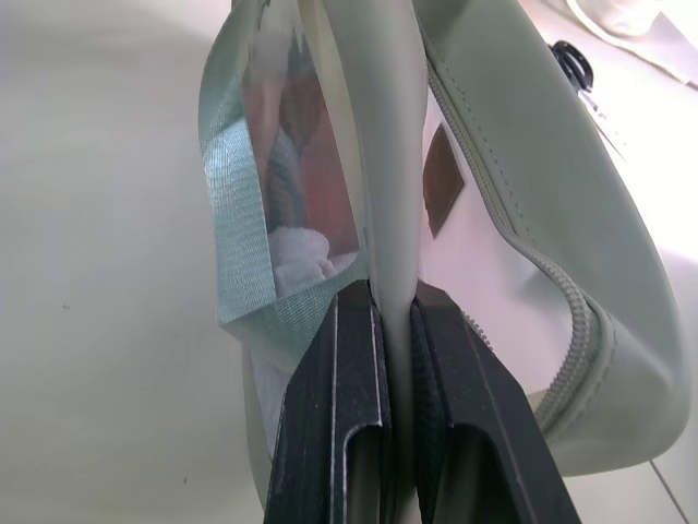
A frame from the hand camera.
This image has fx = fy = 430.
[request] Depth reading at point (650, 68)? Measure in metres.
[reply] 0.506
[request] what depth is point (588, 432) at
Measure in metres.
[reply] 0.080
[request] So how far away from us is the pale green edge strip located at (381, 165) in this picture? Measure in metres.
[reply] 0.083
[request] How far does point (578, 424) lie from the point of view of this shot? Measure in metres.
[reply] 0.078
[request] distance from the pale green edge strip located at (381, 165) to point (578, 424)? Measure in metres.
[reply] 0.060
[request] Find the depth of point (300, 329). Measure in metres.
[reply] 0.110
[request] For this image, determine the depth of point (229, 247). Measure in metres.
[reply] 0.136
